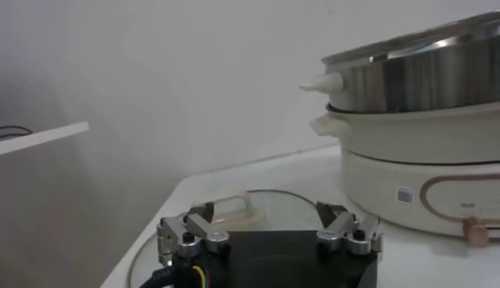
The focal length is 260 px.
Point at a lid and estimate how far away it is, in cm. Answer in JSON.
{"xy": [478, 27], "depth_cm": 20.8}
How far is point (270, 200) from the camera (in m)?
0.454
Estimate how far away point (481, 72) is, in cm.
21.4
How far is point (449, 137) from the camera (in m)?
0.239
